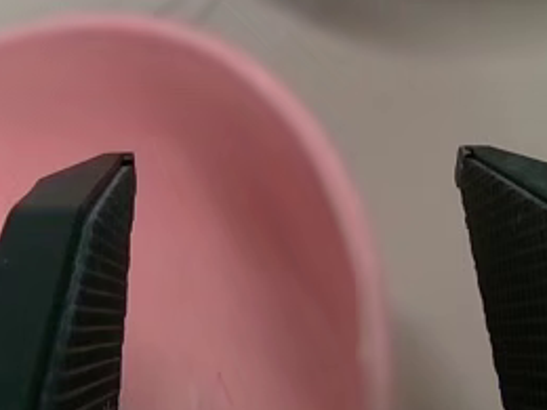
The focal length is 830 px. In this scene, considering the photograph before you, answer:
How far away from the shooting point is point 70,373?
66mm

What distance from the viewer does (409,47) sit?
0.652ft

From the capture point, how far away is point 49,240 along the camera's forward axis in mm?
73

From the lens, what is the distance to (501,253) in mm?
92

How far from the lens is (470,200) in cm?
10.2

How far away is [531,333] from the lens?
0.274 feet

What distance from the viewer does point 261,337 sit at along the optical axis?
0.498 feet

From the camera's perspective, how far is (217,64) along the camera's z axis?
139 mm

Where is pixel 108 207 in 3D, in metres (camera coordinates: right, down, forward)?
(-0.017, 0.000, 0.083)

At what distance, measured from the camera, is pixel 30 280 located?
0.07 m

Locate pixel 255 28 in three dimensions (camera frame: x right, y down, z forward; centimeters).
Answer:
(-0.5, -4.9, 22.8)

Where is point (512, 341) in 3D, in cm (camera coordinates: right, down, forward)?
(2.4, 1.4, 8.9)
